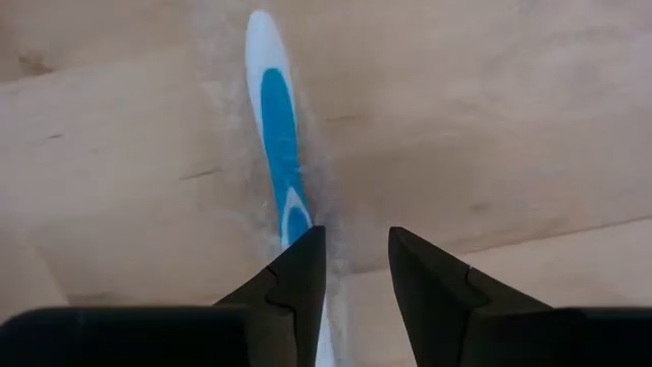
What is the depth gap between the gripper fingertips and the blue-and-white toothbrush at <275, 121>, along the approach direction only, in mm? I'd say 17 mm.
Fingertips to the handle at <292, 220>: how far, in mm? 29 mm.
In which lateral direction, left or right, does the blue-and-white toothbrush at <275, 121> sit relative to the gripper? Left.
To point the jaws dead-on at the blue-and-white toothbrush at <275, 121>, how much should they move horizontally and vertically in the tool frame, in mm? Move 28 mm to the left and 38 mm up.
